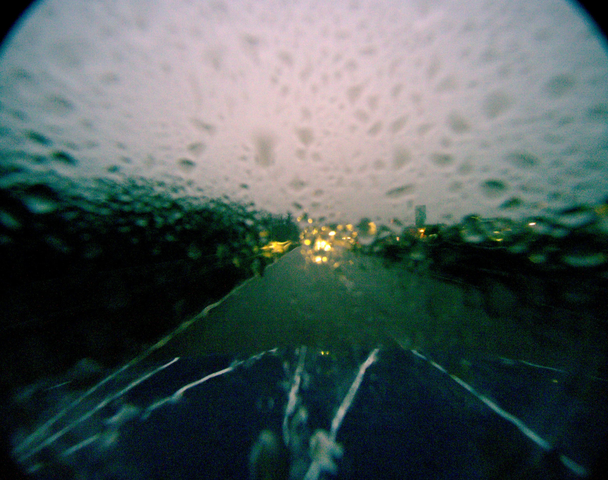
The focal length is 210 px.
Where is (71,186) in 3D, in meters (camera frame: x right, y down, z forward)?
(-62.75, -15.08, 57.45)

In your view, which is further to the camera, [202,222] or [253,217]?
[253,217]

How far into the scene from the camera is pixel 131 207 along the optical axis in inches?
1999

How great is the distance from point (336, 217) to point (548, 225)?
3926 centimetres

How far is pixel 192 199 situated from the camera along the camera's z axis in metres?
56.2

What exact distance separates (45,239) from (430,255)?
1655 inches

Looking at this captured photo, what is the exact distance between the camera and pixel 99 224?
4913 cm

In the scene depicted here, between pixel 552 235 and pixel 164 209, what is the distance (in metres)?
65.1

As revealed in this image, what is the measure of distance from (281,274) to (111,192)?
75.4 m

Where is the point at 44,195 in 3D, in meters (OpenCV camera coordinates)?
(-63.17, -11.39, 51.77)

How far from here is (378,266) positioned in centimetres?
1264

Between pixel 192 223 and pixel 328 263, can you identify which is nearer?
pixel 328 263

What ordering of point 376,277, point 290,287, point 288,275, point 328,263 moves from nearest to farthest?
point 290,287 → point 376,277 → point 288,275 → point 328,263

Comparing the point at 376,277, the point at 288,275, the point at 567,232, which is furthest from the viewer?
the point at 567,232

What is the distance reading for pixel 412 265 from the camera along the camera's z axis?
1168 cm

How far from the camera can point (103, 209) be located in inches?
1976

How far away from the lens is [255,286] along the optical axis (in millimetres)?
8128

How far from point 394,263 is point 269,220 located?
17.5 meters

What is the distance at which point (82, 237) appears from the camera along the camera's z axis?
35071 mm

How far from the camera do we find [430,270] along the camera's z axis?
32.9ft

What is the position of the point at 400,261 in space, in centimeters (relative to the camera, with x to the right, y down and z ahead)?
(604, 121, 1354)

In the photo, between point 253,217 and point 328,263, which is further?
point 253,217

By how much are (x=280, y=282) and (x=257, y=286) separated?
1059mm
